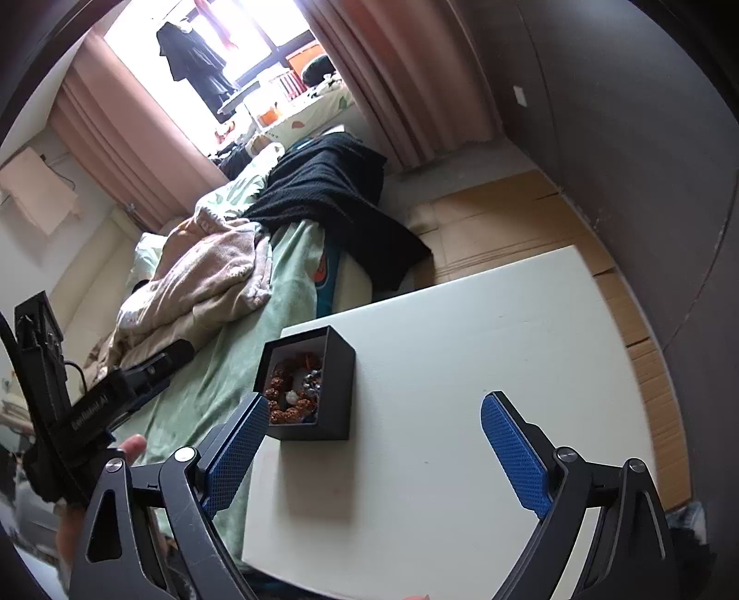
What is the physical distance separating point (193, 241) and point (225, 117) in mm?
1635

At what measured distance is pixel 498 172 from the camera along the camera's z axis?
112.6 cm

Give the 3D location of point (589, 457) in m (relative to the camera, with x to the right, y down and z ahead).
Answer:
(0.174, 0.112, 0.159)

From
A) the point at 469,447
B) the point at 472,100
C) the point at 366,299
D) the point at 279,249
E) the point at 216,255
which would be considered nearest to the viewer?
the point at 469,447

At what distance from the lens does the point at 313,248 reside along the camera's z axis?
0.64 metres

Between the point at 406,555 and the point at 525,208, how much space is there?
111.8 cm

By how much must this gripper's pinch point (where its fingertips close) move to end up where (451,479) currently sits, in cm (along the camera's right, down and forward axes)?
(6.6, 10.3, 8.2)

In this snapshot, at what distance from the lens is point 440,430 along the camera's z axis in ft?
0.80

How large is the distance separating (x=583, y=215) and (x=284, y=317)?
100.6cm

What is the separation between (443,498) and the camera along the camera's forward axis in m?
0.20

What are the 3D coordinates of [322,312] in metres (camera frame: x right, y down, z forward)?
(-0.114, -0.012, 0.632)

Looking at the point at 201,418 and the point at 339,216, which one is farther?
the point at 339,216

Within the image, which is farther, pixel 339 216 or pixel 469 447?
pixel 339 216

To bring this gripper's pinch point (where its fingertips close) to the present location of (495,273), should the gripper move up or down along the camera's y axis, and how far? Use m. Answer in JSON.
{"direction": "up", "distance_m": 0.087}

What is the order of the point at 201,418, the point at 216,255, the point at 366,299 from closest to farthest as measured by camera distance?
the point at 201,418, the point at 216,255, the point at 366,299

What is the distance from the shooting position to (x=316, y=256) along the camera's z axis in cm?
63.5

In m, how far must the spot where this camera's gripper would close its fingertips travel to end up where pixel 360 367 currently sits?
0.20

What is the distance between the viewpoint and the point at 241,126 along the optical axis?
5.896 feet

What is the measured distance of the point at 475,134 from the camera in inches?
48.42

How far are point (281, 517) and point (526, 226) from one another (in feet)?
3.47

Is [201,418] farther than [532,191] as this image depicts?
No

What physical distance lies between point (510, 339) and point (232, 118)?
8.749 ft

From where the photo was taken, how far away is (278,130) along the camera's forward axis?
132.7 cm

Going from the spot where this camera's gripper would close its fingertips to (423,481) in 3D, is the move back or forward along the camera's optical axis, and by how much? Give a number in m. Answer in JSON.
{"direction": "forward", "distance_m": 0.092}

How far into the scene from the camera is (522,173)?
104.2cm

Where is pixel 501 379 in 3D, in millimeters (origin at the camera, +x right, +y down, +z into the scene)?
(119, 57, 241)

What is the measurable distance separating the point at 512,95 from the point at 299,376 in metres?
1.35
